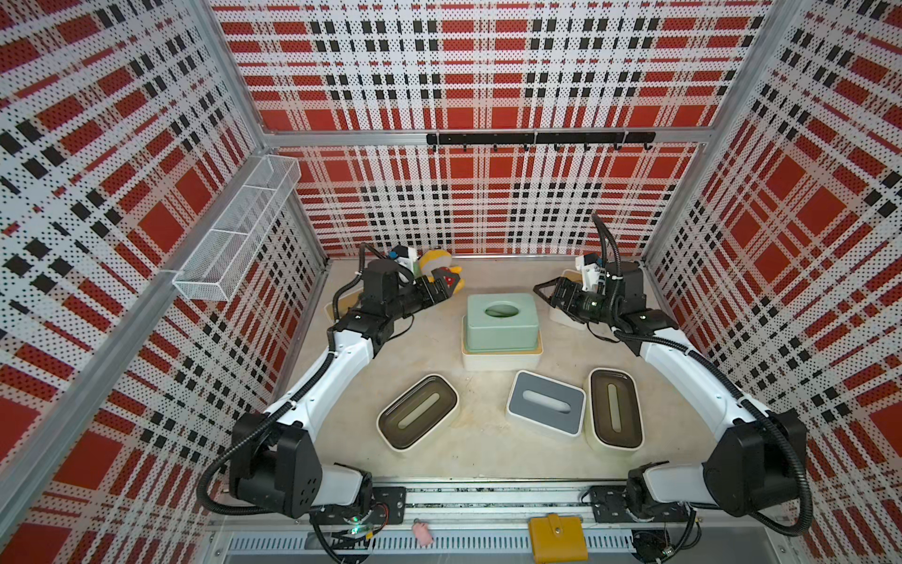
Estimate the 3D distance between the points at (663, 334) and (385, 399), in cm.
67.2
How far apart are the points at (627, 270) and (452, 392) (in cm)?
49.2
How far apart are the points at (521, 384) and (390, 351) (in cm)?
39.7
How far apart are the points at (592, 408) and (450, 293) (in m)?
0.44
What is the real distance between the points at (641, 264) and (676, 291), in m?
0.16
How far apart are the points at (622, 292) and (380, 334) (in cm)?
43.9
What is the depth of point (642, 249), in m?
1.24
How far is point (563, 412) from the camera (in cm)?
83.0
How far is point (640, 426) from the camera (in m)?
0.79
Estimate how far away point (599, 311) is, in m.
0.69
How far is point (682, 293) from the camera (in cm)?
108.9
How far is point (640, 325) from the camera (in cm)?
58.1
